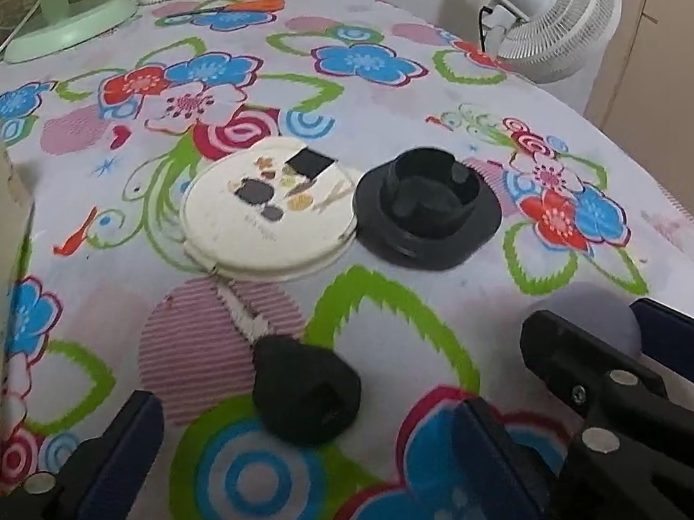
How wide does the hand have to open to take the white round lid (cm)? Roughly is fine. Roughly 7 centimetres
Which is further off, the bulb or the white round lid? The white round lid
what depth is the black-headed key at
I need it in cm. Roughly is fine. Roughly 12 centimetres
